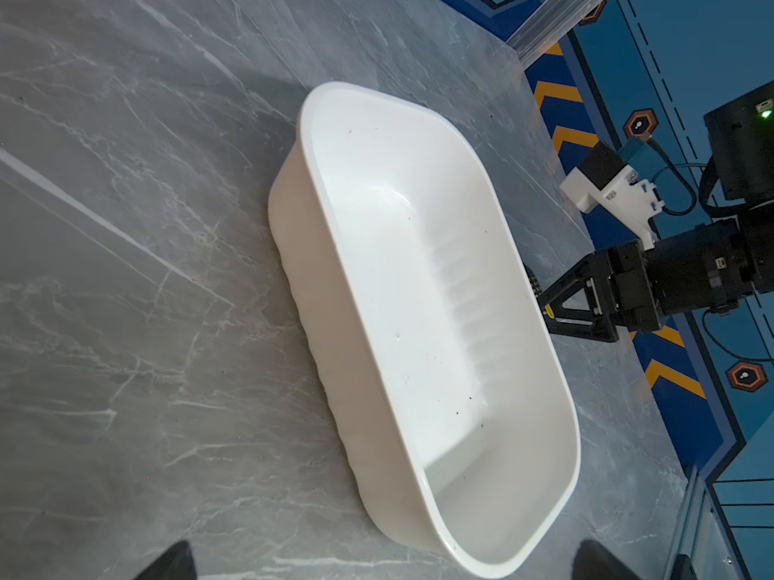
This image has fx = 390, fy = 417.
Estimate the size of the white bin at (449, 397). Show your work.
Actual size ≈ 23.8 cm
Edge pixels: (341, 83), (509, 573)
Apparent size = √((509 − 341)² + (573 − 83)²) = 518 px
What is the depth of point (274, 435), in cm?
19.2
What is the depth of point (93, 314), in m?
0.158
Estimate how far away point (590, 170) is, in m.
0.330
